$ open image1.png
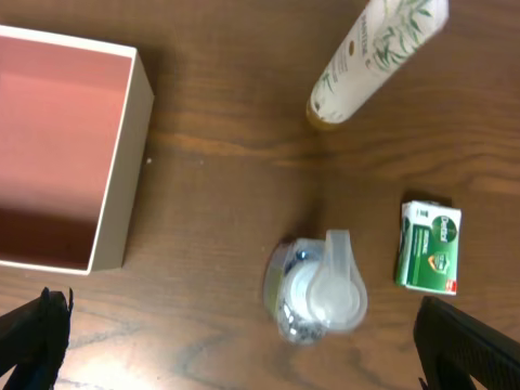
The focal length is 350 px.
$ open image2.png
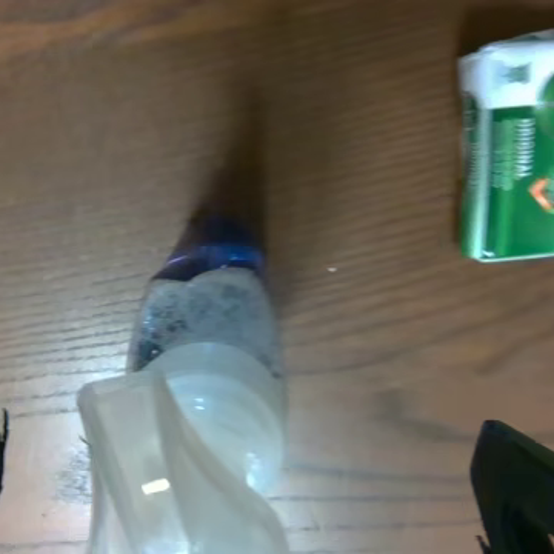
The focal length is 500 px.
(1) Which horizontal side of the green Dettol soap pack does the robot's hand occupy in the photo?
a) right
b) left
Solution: b
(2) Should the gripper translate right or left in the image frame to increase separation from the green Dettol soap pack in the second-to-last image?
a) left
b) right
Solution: a
